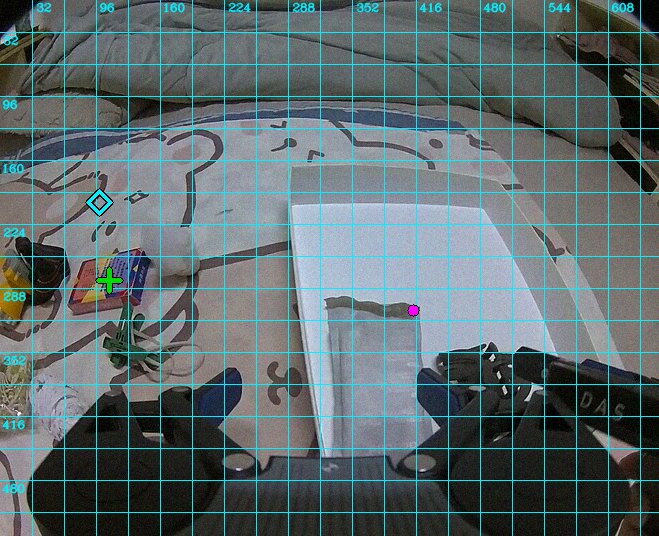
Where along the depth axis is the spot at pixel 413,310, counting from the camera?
~25.7 centimeters

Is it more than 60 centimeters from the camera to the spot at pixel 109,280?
no

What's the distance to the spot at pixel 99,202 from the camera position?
~32.3 centimeters

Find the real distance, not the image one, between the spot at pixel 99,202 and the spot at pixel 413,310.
~42.1 centimeters

